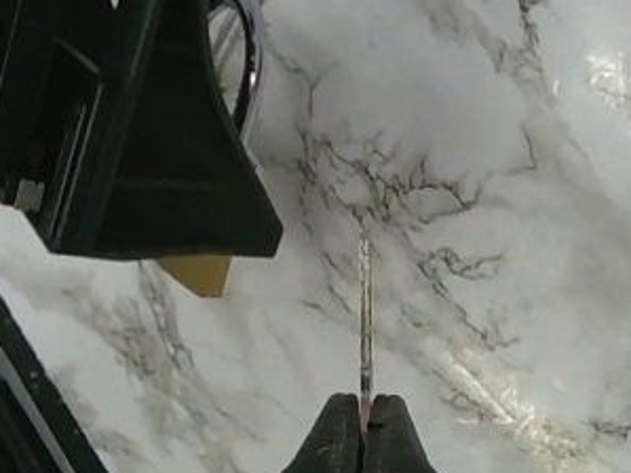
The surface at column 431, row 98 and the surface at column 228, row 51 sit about 0.11 metres from each other.
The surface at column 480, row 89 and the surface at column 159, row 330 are 0.19 metres apart.
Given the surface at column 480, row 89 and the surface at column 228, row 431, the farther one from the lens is the surface at column 228, row 431.
